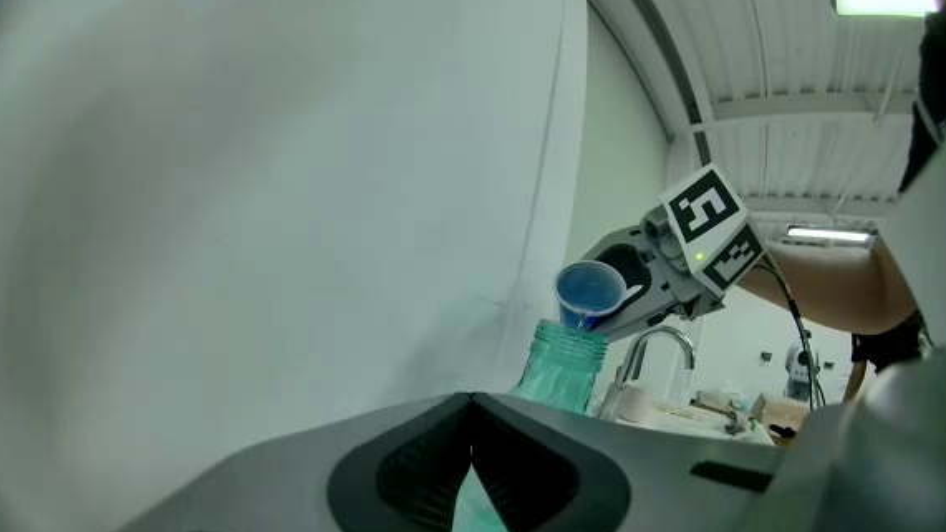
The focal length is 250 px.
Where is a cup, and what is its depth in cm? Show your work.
Position in the image: (590, 292)
Edge pixels: (555, 290), (627, 290)
Span in the image = 627 − 555 = 72 px
True span ≈ 7.2 cm
Depth = focal length × true span ÷ span in the image = 250 × 7.2 ÷ 72 = 25.0 cm
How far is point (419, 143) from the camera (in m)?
0.231
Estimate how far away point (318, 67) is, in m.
0.166
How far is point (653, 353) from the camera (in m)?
1.433
